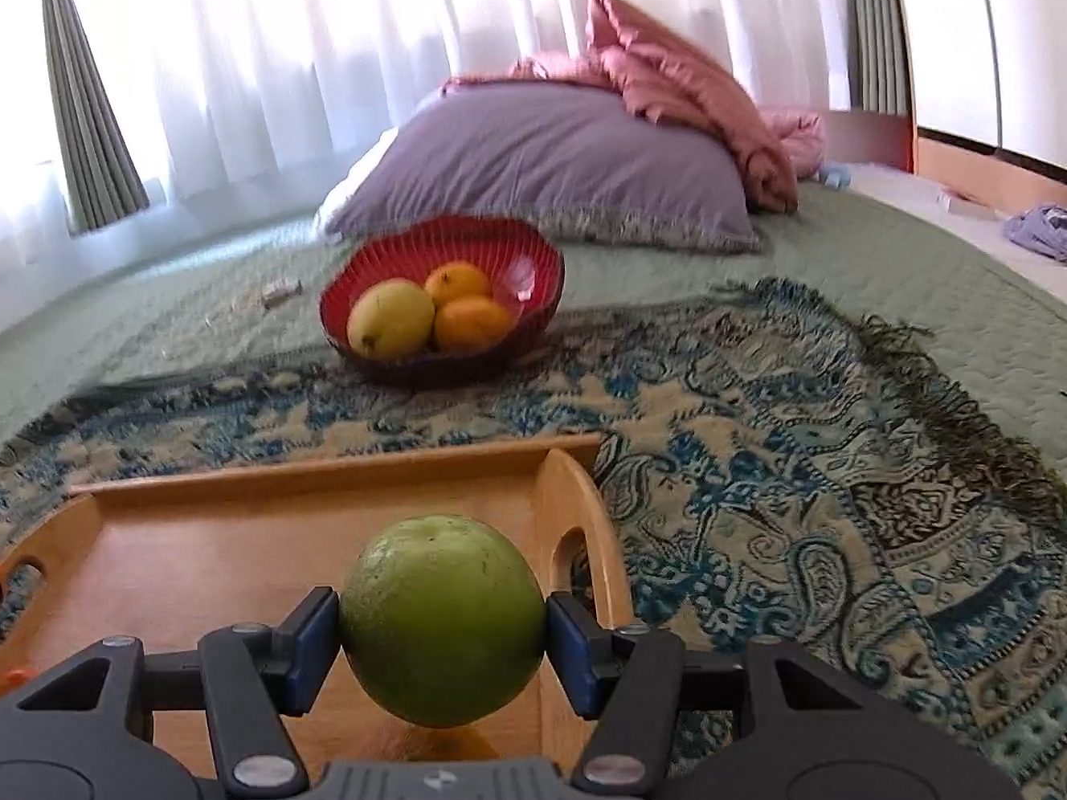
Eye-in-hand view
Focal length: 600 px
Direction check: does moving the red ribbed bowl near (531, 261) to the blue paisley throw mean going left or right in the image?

right

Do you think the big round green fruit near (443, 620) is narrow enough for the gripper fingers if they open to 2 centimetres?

no

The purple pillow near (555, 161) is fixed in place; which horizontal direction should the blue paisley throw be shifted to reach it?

left

